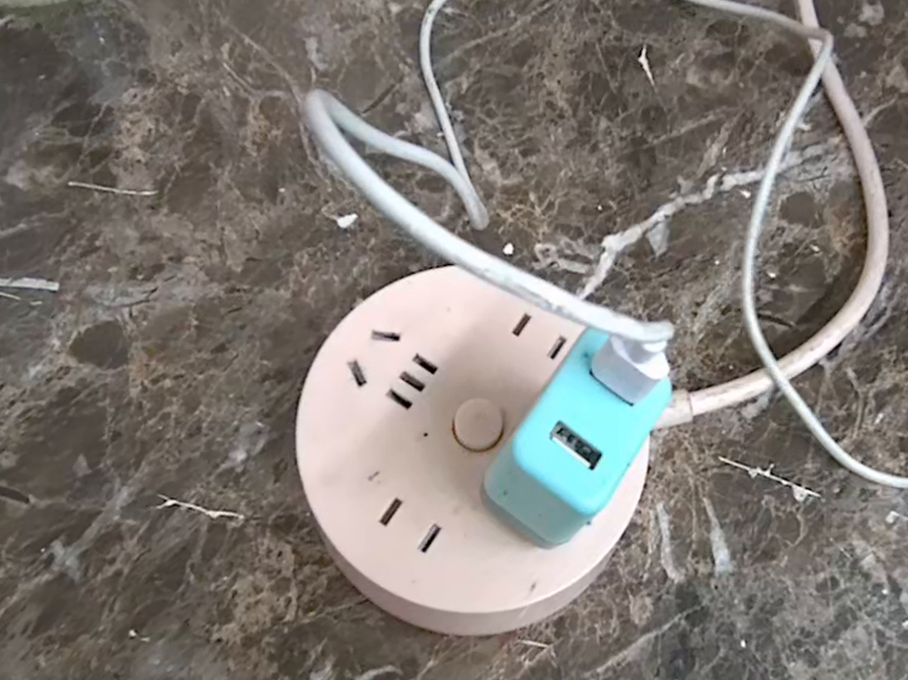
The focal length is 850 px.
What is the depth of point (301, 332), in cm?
27.6
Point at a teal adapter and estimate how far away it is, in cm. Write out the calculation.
Position in the image: (560, 466)
Edges: (530, 409), (624, 474)
Span in the image = sqrt((624 - 530)^2 + (474 - 409)^2) = 114 px
Actual span: about 2.5 cm
Distance from the camera = focal length * actual span / span in the image = 850 * 2.5 / 114 = 18.6 cm
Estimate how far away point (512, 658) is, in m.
0.25
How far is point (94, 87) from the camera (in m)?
0.30
